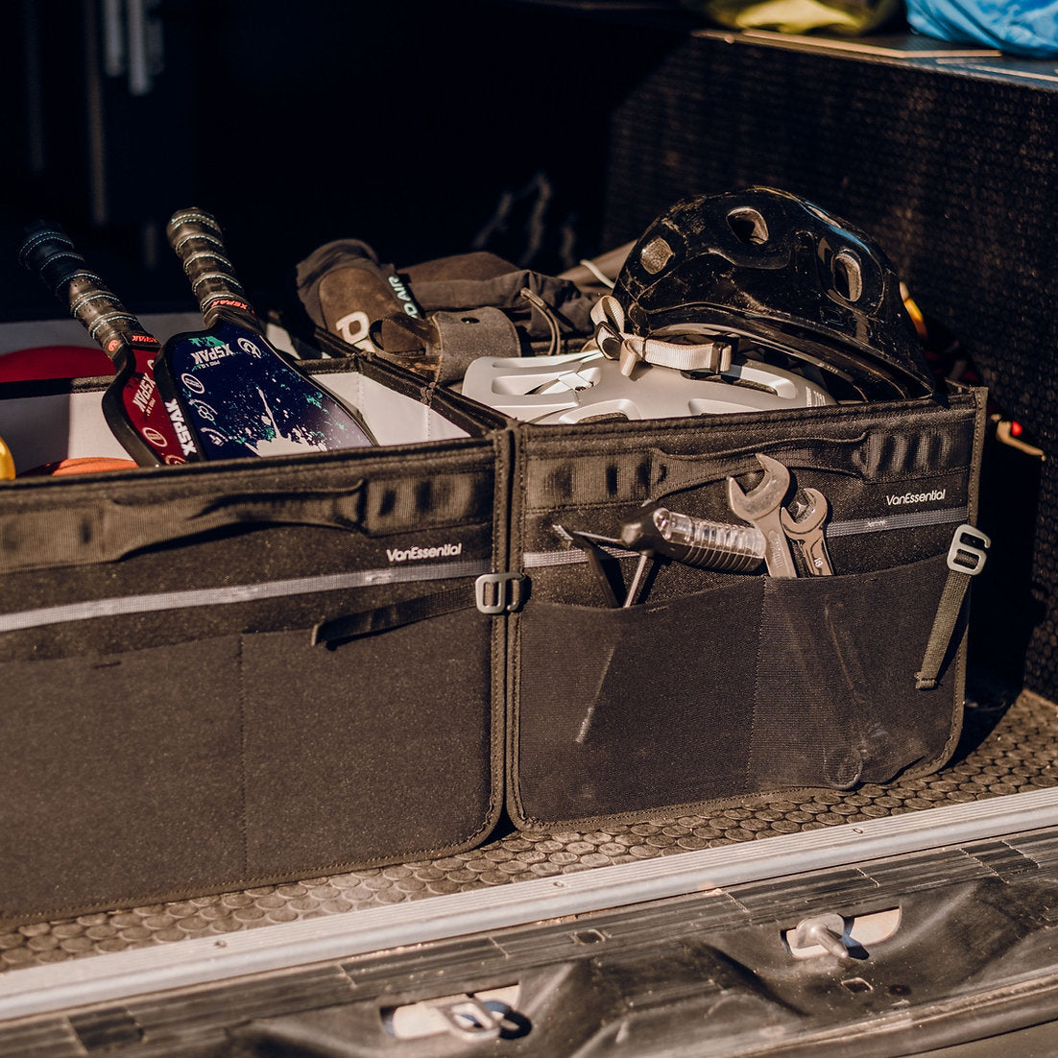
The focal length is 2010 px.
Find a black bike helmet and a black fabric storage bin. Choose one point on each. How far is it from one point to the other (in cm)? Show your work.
Black bike helmet: at (776, 289), depth ~ 148.7 cm
Black fabric storage bin: at (736, 632), depth ~ 139.1 cm
Difference in the image plane ~ 25.1 cm
Depth difference = 148.7 - 139.1 = 9.6 cm
Distance = sqrt(difference in the image plane**2 + depth difference**2) = sqrt(25.1**2 + 9.6**2) = 26.9 cm
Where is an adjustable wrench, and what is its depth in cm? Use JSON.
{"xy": [766, 514], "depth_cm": 137.7}
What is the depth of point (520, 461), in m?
1.326
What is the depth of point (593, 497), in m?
1.340
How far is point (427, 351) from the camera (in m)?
1.604
